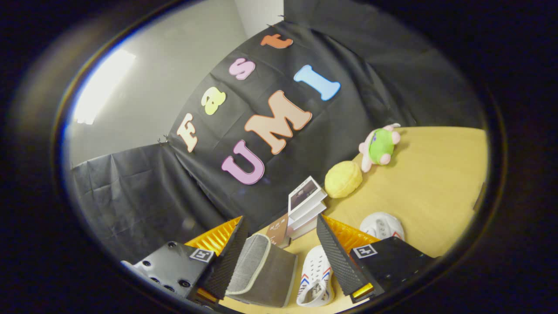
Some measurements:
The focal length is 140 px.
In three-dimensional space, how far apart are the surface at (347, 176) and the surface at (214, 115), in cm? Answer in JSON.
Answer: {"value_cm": 108.6}
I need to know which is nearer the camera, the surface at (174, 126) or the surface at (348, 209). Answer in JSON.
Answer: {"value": "surface at (348, 209)"}
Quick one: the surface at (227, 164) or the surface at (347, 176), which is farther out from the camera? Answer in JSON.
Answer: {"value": "surface at (227, 164)"}
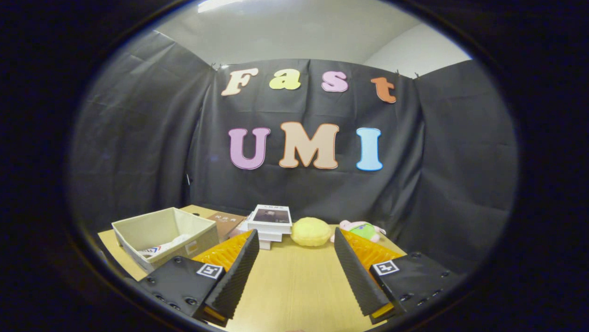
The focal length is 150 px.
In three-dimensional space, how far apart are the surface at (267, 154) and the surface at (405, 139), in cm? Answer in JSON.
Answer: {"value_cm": 97.5}
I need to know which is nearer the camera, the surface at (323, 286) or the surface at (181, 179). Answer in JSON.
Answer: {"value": "surface at (323, 286)"}
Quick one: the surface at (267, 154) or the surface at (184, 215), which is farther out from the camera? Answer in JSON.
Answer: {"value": "surface at (267, 154)"}
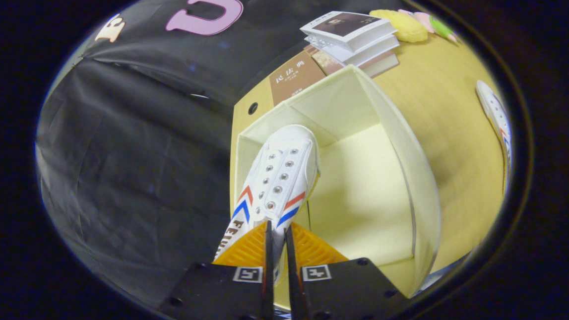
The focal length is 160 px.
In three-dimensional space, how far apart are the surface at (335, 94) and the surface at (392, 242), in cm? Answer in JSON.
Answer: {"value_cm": 25.3}
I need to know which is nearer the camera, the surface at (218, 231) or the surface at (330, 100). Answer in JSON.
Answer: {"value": "surface at (330, 100)"}
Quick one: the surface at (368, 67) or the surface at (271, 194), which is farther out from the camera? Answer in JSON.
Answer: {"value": "surface at (368, 67)"}
